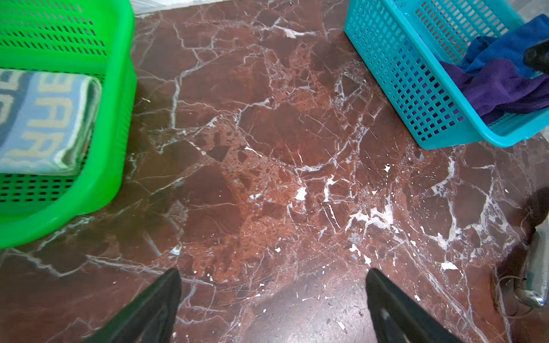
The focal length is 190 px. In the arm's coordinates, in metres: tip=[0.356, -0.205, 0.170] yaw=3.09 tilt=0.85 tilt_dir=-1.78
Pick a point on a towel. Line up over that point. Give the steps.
Towel: at (48, 103)
Spot straight below the gripper: (248, 263)
Offset right in the image ~ -0.245 m
Offset up in the image ~ 0.168 m
Image right, in the arm's axes = (cos(yaw), sin(yaw)) = (cos(3.09), sin(3.09)) = (-0.999, 0.052)
Image up, in the arm's axes = (-sin(yaw), cos(yaw)) = (-0.052, -0.999)
Move = offset right * image right + offset up * image up = -0.245 * (-0.999, 0.052) + 0.168 * (-0.052, -0.999) = (0.236, -0.181) m
Goal = tip + move = (0.356, -0.205) + (0.236, -0.181) = (0.592, -0.386) m
Length of the move = sqrt(0.236**2 + (-0.181)**2) = 0.297 m
Lined up to begin with (within 0.02 m)? 0.297 >= 0.02, so no
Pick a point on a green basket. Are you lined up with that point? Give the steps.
Green basket: at (71, 36)
Spot straight below the gripper: (248, 263)
Offset right in the image ~ -0.238 m
Offset up in the image ~ 0.253 m
Image right, in the arm's axes = (cos(yaw), sin(yaw)) = (cos(3.09), sin(3.09)) = (-0.999, 0.052)
Image up, in the arm's axes = (-sin(yaw), cos(yaw)) = (-0.052, -0.999)
Move = offset right * image right + offset up * image up = -0.238 * (-0.999, 0.052) + 0.253 * (-0.052, -0.999) = (0.225, -0.265) m
Goal = tip + move = (0.356, -0.205) + (0.225, -0.265) = (0.581, -0.470) m
Length of the move = sqrt(0.225**2 + (-0.265)**2) = 0.348 m
Lined up (within 0.02 m)? 0.348 >= 0.02, so no
